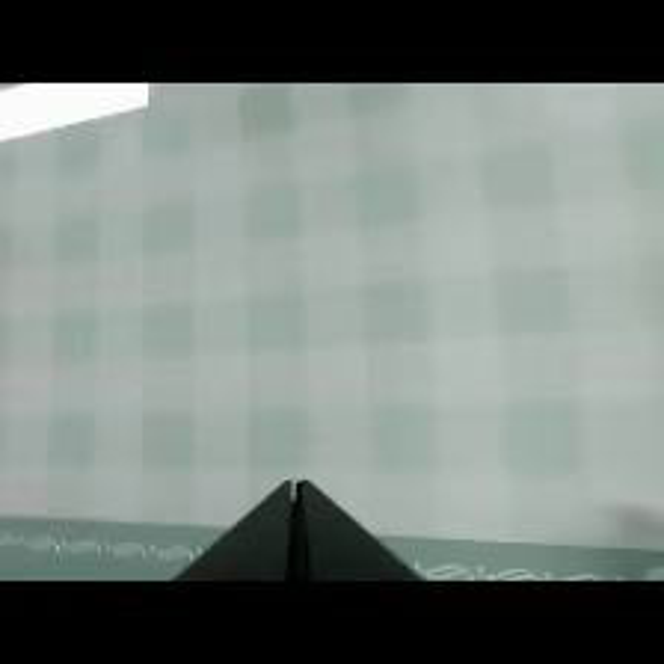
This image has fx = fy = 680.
the point at column 300, row 134 depth value: 45.6cm
dist the point at column 540, row 452 to the point at column 526, row 422: 1.8cm
lens-to-point at column 351, row 330 distance: 42.5cm
the point at column 540, row 452 depth: 38.1cm
